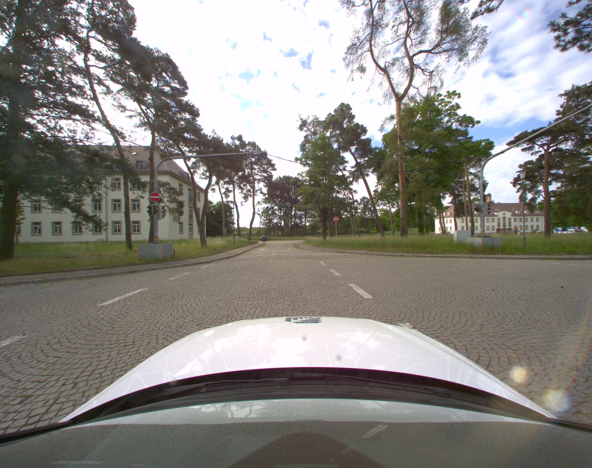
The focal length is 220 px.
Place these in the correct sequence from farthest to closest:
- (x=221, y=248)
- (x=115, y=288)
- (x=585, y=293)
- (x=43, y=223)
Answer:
(x=43, y=223) > (x=221, y=248) > (x=115, y=288) > (x=585, y=293)

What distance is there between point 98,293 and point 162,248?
7.88 metres

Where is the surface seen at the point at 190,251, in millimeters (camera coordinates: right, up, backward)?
(-8922, -1527, -17987)

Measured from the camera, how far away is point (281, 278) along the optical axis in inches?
297

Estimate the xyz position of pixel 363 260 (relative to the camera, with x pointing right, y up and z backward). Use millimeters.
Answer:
(3639, -1573, -12656)

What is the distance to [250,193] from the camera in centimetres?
5006

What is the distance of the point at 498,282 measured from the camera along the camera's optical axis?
6585mm

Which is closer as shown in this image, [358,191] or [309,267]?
[309,267]

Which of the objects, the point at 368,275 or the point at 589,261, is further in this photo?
the point at 589,261

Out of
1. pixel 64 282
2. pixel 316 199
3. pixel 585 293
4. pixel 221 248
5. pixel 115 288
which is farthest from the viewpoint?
pixel 316 199

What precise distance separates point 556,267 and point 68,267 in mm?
21532

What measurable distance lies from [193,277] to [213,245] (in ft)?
42.5

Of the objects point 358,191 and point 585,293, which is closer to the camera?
point 585,293

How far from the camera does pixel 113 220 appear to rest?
35.5 metres

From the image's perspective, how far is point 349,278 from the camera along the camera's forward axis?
7488mm

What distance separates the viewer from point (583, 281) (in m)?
6.54

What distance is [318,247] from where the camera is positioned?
2453cm

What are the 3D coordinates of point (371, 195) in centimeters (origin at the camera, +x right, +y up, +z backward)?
(884, 455, -2740)

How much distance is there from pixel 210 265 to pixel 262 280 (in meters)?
6.01

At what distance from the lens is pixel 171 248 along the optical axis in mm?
14507

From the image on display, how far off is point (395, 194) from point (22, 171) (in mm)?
31332

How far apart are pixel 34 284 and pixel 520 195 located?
86920 millimetres

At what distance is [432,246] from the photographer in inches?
656
